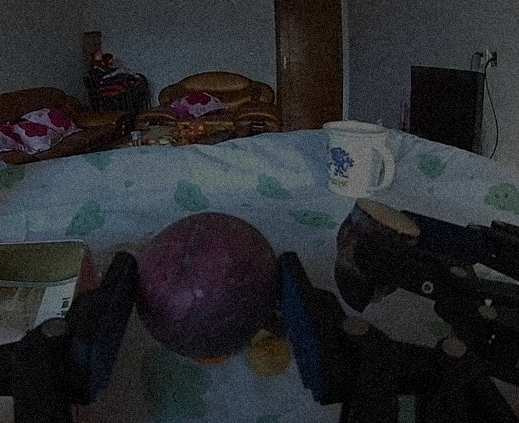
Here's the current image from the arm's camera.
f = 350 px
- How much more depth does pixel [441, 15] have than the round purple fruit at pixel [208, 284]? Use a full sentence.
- Along the depth axis, pixel [441, 15] lies beyond the round purple fruit at pixel [208, 284] by 178 cm.
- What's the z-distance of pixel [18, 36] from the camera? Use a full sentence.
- By my estimate, pixel [18, 36] is 254 cm from the camera.
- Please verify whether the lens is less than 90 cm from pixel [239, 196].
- yep
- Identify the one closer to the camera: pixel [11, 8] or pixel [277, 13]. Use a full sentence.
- Of pixel [11, 8] and pixel [277, 13], the camera is closer to pixel [11, 8].
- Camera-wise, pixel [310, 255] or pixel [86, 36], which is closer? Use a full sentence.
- In the comparison between pixel [310, 255] and pixel [86, 36], the closer to the camera is pixel [310, 255].
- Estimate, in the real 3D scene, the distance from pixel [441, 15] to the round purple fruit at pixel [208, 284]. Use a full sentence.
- As the crow flies, pixel [441, 15] to the round purple fruit at pixel [208, 284] is 258 cm.
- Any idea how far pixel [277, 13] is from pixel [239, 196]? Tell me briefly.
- Straight-line distance, pixel [277, 13] to pixel [239, 196]: 416 cm.
